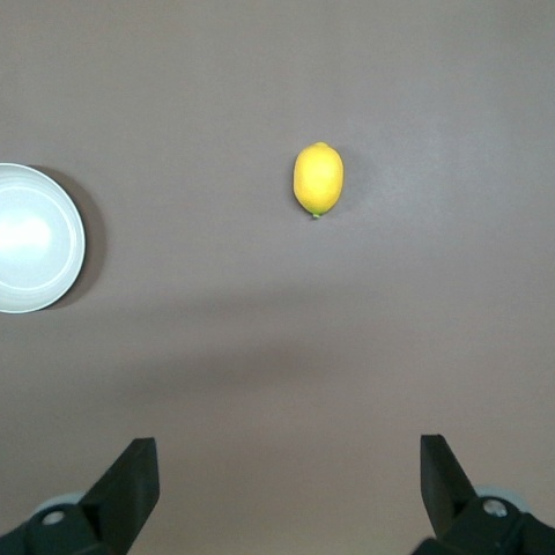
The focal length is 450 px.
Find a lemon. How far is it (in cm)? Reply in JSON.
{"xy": [318, 168], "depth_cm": 54.0}
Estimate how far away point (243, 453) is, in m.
0.646
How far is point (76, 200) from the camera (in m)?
0.611
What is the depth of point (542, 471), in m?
0.643
